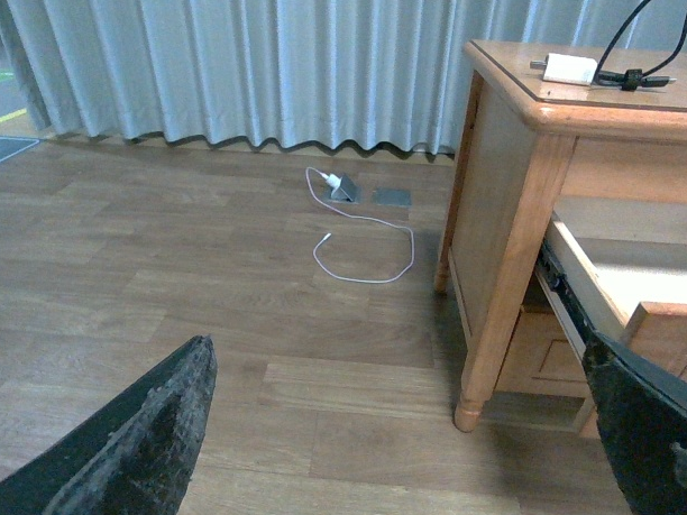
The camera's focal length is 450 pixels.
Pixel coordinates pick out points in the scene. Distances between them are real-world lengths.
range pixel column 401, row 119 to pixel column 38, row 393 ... 1.361 meters.
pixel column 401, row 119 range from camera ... 1.640 meters.
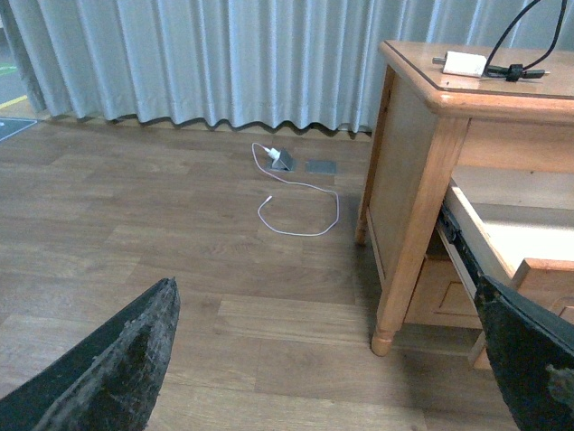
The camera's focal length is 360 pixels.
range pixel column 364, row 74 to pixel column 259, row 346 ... 1.249 meters.
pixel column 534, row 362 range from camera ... 0.075 meters.
